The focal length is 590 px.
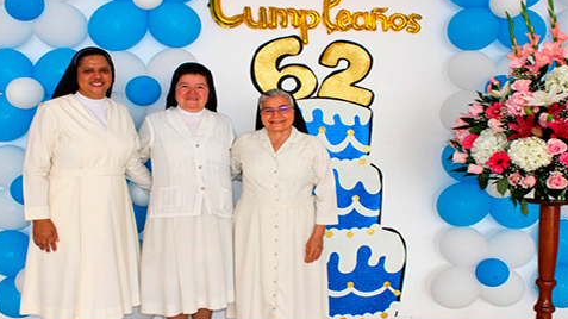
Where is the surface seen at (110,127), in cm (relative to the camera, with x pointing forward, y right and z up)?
(301, -90, 16)

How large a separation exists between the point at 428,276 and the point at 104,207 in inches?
85.7

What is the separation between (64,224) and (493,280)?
8.39 ft

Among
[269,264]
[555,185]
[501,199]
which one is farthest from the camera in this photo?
[501,199]

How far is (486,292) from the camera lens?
3.81 m

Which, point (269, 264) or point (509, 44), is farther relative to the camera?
point (509, 44)

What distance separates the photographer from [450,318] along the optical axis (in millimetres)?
3926

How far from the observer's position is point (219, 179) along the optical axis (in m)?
3.13

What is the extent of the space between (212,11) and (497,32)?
5.92 feet

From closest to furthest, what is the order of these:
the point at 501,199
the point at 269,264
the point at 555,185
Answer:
the point at 555,185
the point at 269,264
the point at 501,199

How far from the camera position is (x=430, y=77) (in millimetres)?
3870

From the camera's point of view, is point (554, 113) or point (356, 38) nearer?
point (554, 113)

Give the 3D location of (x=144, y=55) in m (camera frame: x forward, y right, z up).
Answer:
(3.69, -0.88, 0.66)

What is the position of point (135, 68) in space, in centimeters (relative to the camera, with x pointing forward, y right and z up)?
(350, -89, 54)

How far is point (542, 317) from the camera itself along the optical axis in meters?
2.95

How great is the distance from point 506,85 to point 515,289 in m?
1.55

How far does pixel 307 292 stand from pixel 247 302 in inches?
13.2

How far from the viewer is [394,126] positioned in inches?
152

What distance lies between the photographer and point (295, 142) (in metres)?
3.15

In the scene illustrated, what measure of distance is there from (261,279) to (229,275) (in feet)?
0.63

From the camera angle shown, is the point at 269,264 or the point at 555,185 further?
the point at 269,264

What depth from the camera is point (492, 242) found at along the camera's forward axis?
12.5 feet

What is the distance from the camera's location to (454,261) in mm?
3749
